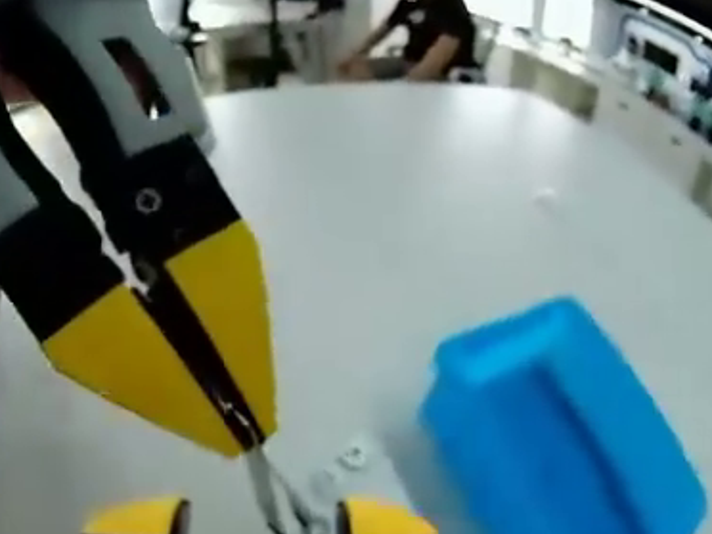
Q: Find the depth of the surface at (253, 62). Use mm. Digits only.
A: 2134
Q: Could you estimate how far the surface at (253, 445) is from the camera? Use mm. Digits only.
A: 83
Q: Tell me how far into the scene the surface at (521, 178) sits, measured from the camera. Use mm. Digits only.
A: 510
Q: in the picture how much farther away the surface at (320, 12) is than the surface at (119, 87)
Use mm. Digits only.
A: 1824
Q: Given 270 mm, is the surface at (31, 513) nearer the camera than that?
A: yes
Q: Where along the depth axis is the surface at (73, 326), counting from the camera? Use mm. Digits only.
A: 59
